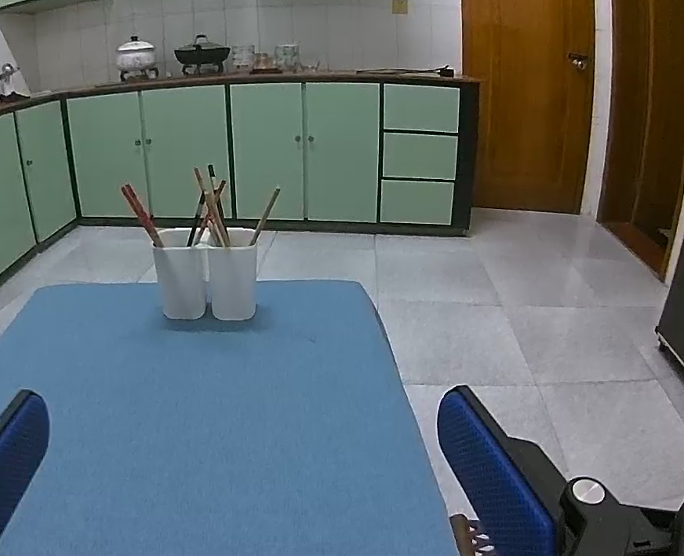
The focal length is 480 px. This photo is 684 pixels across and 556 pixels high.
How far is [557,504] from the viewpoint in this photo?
0.079 meters

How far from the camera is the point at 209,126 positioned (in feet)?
7.397

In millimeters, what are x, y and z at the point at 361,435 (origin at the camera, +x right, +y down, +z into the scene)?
(26, 174, 519)

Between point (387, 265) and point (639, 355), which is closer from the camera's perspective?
point (639, 355)

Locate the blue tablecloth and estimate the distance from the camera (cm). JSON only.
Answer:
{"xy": [196, 426], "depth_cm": 51.3}

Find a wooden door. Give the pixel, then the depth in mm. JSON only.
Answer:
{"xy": [525, 49], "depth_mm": 2545}

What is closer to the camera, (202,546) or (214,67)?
(202,546)

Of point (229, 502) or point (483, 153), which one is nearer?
point (229, 502)

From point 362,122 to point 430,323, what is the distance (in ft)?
3.454

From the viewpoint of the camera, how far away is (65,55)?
8.347 feet

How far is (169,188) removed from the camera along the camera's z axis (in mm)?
2411

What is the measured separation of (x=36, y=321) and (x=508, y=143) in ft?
9.132

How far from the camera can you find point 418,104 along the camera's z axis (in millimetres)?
2186

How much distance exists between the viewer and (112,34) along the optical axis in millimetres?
2508

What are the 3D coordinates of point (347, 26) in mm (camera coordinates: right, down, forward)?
(87, -1432, 2515)

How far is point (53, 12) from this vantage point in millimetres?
2408

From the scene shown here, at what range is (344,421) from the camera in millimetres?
540

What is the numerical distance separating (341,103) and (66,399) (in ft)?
6.483

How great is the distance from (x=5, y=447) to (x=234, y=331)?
0.621 meters
